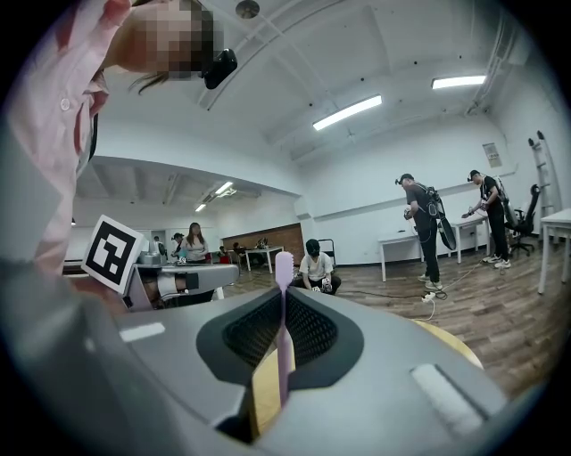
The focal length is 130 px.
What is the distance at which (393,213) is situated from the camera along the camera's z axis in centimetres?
240.8

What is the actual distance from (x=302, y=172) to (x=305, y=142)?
869mm

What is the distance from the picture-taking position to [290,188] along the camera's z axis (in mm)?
3055

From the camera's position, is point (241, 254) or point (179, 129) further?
point (241, 254)

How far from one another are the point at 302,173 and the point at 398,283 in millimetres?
3316

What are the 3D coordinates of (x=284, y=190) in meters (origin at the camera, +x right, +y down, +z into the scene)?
(-0.040, -0.750, 2.862)

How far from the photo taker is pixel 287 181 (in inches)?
119.29

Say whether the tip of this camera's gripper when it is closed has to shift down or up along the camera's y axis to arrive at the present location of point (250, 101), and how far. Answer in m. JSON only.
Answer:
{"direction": "up", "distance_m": 2.086}

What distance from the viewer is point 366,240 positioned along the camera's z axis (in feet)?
9.099

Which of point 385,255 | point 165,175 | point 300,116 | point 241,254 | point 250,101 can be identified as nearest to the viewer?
point 250,101

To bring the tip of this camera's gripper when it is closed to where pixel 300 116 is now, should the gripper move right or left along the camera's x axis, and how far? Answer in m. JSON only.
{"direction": "right", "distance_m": 0.278}

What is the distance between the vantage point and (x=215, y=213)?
20.804 feet

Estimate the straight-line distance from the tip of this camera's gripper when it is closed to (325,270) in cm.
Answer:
183.8

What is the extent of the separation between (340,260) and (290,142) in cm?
308.8

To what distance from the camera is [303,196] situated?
3487mm

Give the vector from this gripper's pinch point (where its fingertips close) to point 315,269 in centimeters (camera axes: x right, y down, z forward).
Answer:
(40.6, 55.7, 165.1)

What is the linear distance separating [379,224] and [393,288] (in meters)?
1.470

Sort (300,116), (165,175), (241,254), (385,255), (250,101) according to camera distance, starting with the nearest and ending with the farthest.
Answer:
(250,101) < (300,116) < (385,255) < (165,175) < (241,254)

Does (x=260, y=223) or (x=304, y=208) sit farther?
(x=260, y=223)

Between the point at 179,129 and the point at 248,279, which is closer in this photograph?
the point at 179,129

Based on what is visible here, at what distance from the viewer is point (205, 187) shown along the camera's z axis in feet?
14.593

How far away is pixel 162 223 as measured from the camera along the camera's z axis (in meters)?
4.683

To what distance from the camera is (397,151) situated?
2.169 metres

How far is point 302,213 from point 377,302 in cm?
254.1

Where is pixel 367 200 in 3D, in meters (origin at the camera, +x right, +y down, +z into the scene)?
(1.789, -0.527, 2.689)

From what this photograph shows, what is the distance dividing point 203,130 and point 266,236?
3581mm

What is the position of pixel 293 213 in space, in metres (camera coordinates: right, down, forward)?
(0.207, -0.334, 3.913)
